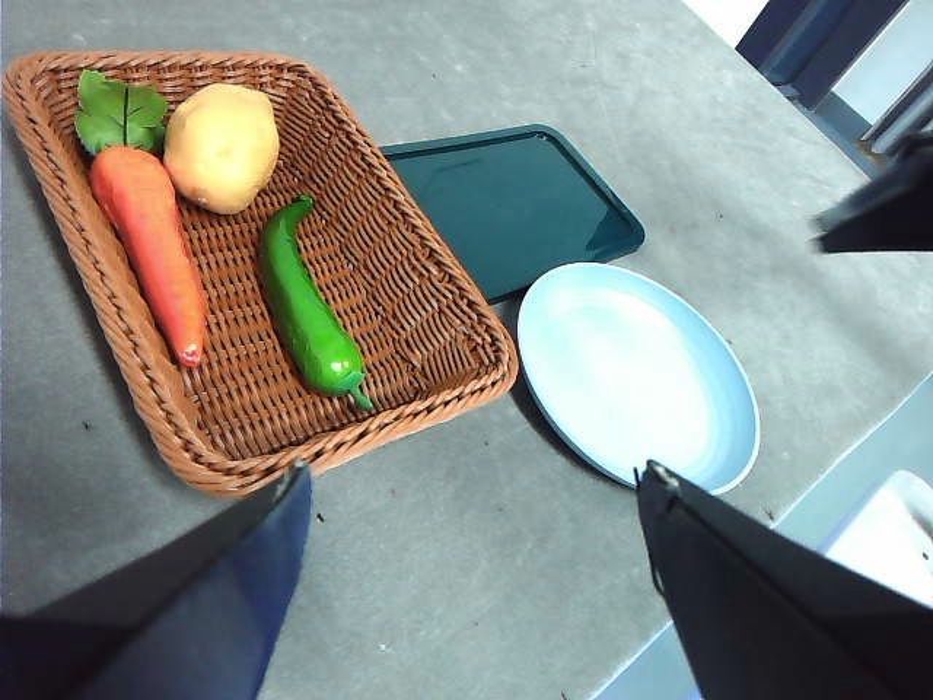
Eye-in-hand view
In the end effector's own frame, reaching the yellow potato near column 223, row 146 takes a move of 0.146 meters left, 0.048 meters up and 0.285 meters forward.
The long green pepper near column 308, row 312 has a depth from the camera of 0.366 meters.
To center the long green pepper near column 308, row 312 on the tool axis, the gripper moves 0.094 meters left and 0.037 meters down.
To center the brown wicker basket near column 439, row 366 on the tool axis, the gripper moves 0.023 meters left and 0.078 meters down.
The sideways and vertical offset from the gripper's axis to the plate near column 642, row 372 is 0.126 meters right and 0.122 meters down.
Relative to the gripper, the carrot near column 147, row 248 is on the left.
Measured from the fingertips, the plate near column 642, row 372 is 0.396 meters away.
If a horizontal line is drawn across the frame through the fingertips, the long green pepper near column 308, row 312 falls above it.
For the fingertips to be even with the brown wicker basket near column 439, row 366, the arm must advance 0.258 meters.
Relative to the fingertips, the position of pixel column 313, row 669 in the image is lower.
